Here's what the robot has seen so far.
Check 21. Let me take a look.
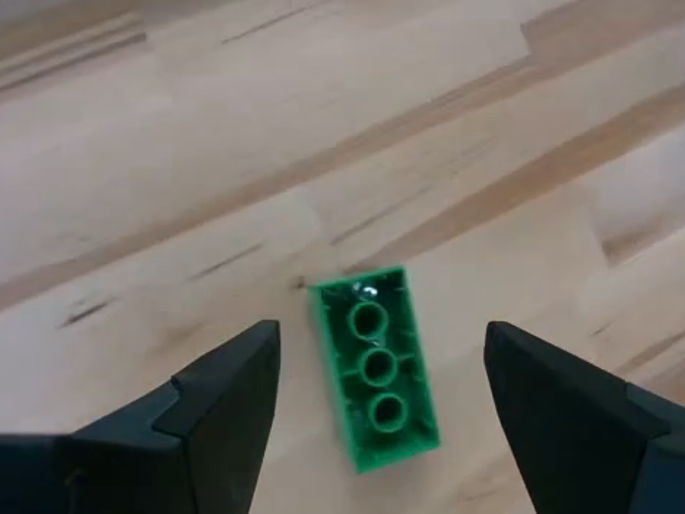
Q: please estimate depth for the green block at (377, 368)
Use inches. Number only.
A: 6.4
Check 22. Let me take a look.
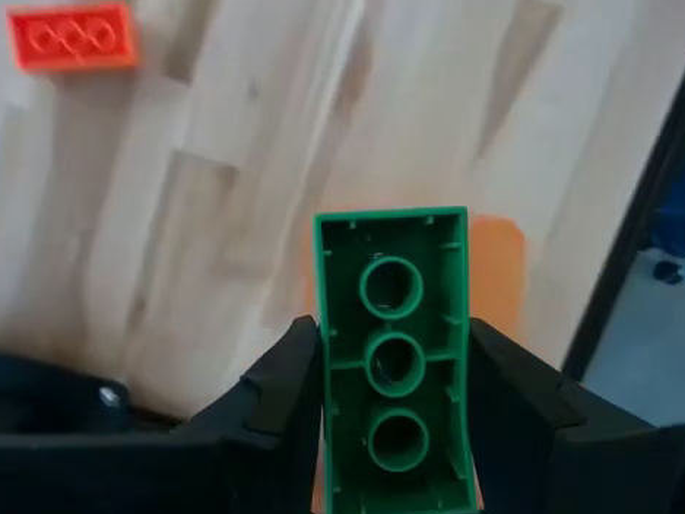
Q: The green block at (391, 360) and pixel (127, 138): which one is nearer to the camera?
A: green block at (391, 360)
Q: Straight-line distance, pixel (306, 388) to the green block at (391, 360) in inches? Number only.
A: 1.1
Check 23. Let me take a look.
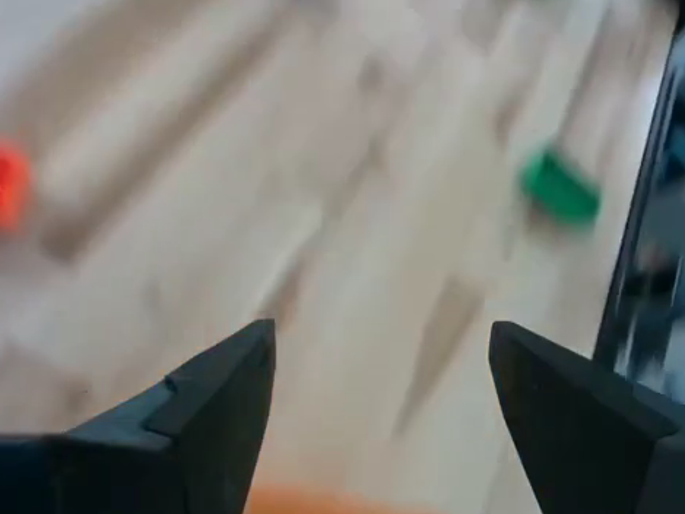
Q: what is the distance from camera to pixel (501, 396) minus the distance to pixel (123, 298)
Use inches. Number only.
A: -5.3
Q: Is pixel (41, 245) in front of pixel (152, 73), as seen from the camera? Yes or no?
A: yes
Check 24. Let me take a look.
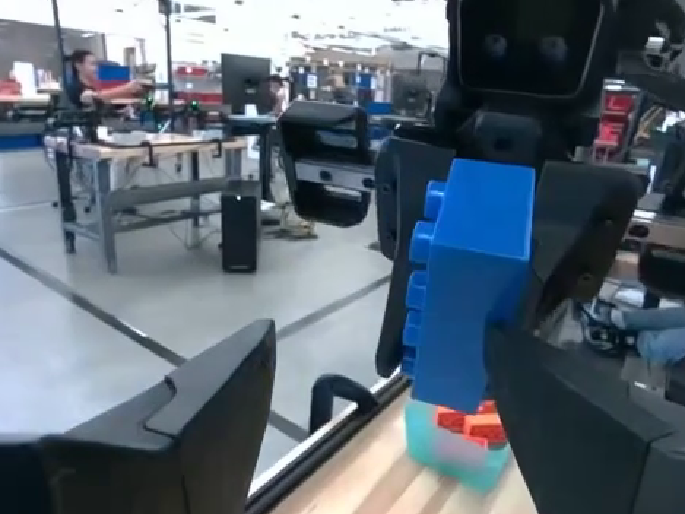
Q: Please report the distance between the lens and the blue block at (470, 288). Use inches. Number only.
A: 4.0
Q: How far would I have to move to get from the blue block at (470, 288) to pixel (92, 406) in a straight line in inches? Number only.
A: 91.1
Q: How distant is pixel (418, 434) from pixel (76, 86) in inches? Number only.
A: 177.5
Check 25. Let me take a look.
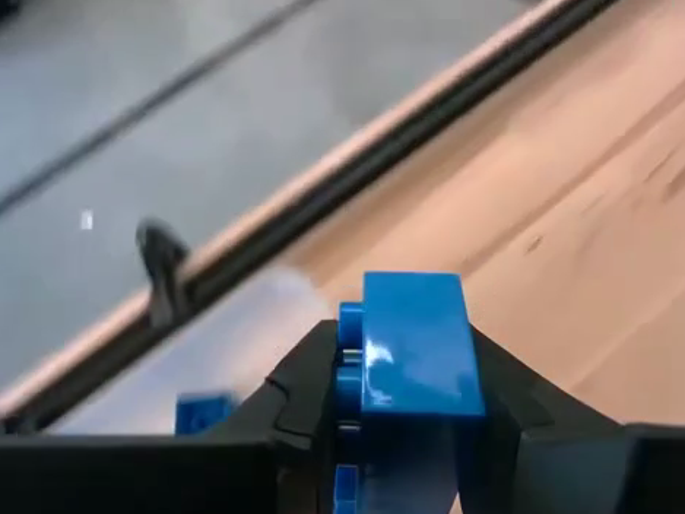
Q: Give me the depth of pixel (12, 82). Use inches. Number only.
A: 77.7
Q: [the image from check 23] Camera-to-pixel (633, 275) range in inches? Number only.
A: 14.4
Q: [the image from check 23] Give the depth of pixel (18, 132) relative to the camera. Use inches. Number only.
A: 9.3
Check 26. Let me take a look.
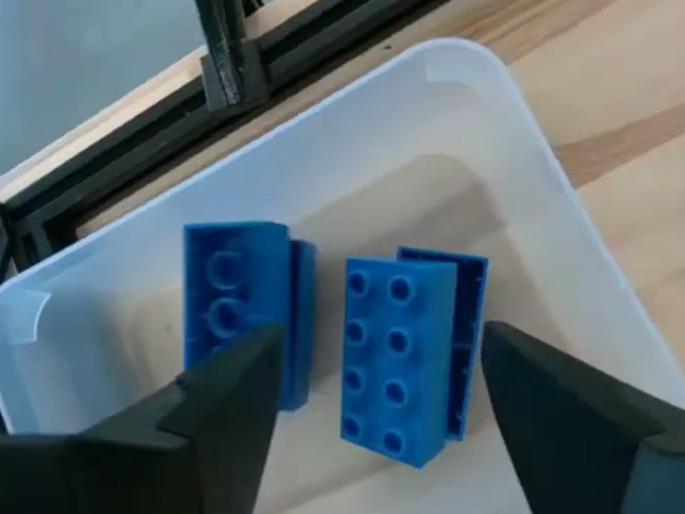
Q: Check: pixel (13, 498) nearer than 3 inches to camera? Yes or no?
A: yes
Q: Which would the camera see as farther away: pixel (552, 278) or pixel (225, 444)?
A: pixel (552, 278)
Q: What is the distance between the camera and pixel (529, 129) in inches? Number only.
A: 5.1
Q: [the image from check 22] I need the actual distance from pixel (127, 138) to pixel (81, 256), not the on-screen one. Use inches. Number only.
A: 3.3
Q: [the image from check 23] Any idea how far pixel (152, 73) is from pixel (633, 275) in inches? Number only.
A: 14.6
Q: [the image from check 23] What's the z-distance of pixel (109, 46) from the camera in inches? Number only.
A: 10.5
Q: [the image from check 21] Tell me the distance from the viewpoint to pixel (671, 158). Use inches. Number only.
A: 8.4
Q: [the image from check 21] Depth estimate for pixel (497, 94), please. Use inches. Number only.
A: 7.7
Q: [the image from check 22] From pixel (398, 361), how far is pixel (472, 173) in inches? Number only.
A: 9.9
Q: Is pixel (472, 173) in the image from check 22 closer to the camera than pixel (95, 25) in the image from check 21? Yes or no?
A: no
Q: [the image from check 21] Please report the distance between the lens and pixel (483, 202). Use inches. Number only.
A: 7.6
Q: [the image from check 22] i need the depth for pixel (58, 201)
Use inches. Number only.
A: 11.9
